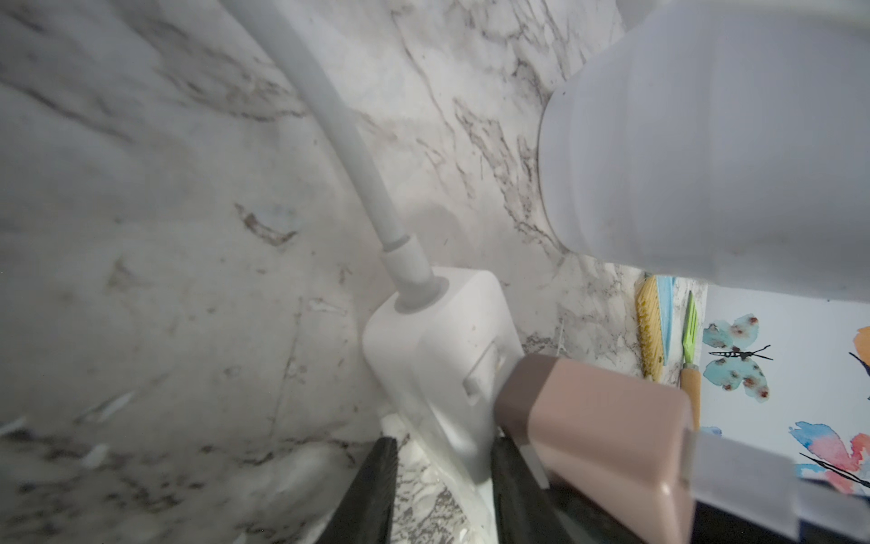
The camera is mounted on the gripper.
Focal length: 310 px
lateral offset of the pink charger near [593, 423] from the gripper fingers? (in meters) Answer in JSON. Count right as positive.
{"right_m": 0.038}
how far is the hand from the white power strip near [437, 358] at the finger tips
(in meters) Answer in JSON.
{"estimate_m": 0.037}
need the TCP aimed at the pink charger near [593, 423], camera frame up or down? Answer in JSON.
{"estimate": "up"}
